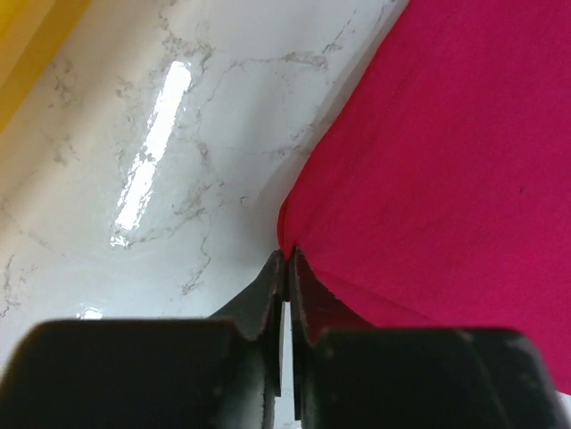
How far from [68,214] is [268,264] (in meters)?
0.080

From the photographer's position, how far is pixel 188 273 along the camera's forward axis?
0.149 m

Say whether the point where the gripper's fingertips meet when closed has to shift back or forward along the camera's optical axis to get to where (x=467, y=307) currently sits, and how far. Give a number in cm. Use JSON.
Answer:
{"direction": "forward", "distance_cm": 2.6}

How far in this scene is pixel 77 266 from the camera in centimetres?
14.0

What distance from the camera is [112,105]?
0.122 metres

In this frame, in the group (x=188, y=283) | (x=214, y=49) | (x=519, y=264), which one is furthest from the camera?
(x=519, y=264)

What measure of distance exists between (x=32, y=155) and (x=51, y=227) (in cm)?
2.8

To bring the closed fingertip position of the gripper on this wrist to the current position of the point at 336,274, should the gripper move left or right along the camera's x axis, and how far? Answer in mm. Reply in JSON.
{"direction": "right", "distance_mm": 23}

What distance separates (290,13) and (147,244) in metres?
0.103

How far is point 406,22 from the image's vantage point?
12.7 centimetres

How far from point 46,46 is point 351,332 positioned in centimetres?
13.0

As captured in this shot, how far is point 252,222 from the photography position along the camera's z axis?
14.5 centimetres

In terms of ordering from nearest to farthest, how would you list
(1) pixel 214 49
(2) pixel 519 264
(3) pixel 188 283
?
(1) pixel 214 49 < (3) pixel 188 283 < (2) pixel 519 264

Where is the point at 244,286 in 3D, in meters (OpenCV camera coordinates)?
(-0.021, 0.031, 0.155)

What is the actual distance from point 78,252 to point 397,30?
15.0cm

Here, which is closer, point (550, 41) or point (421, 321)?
point (550, 41)

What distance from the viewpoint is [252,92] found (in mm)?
128

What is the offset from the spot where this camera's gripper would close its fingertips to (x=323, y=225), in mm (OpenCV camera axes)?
(16, -14, 0)

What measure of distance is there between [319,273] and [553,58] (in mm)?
130

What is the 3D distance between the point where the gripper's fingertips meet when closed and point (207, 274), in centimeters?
3.5

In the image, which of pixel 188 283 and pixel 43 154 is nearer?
pixel 43 154

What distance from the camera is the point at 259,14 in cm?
12.0

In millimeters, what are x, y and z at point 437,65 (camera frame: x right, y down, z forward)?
(57, -58, 134)

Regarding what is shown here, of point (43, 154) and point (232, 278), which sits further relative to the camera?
point (232, 278)

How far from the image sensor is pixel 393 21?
12.7 cm

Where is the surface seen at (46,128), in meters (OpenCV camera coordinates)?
(-0.086, -0.031, 0.122)

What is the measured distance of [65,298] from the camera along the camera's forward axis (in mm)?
144
